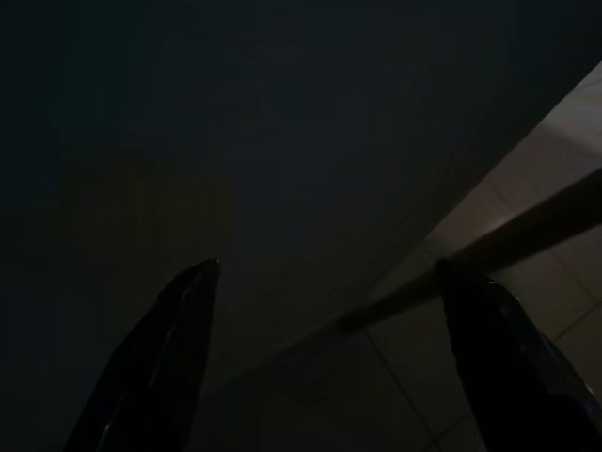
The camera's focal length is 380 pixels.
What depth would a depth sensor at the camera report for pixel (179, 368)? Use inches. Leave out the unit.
3.1
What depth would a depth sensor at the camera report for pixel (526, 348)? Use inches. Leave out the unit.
2.7
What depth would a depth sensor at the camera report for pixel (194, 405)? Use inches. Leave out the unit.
3.6
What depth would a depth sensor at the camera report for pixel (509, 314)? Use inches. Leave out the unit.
3.0
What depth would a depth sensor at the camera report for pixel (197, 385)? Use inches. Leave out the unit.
3.8
